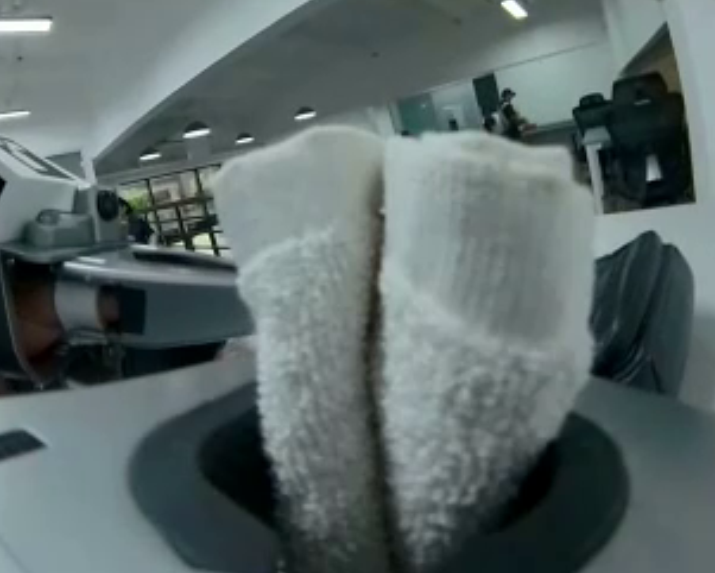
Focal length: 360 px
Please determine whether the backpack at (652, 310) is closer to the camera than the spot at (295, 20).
yes
